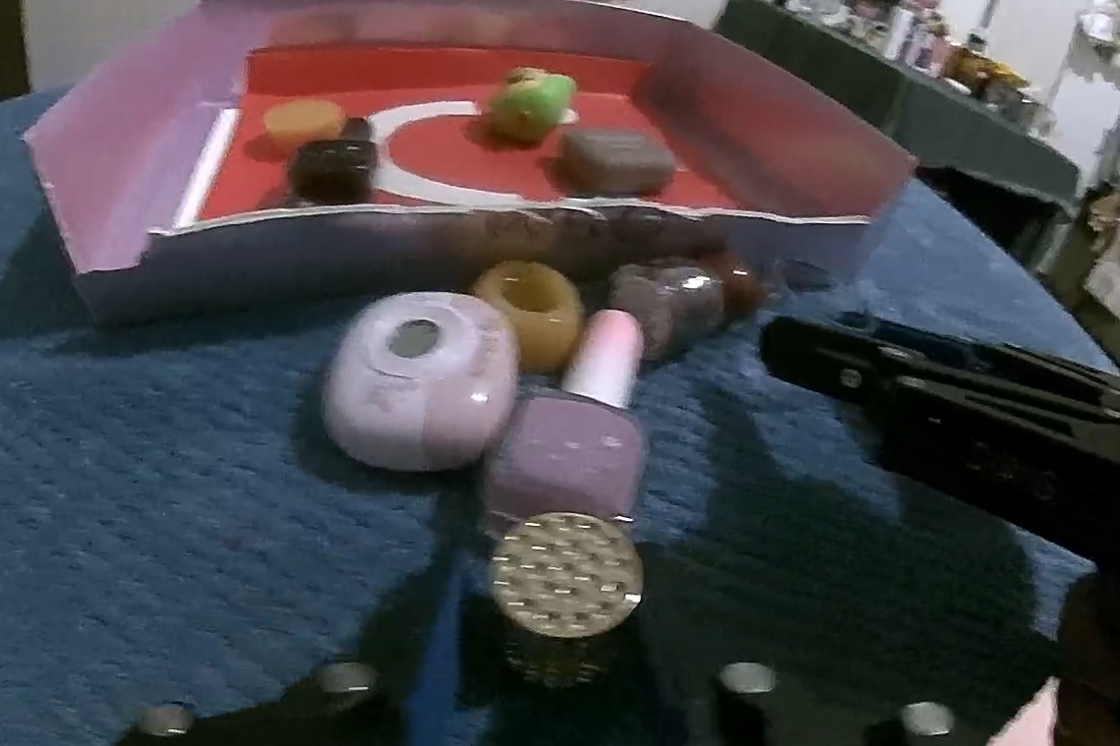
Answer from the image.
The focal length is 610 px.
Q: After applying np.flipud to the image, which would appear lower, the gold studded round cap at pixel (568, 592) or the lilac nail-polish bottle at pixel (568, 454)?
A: The lilac nail-polish bottle
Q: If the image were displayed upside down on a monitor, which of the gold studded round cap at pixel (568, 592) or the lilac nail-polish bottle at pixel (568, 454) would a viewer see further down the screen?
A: The lilac nail-polish bottle
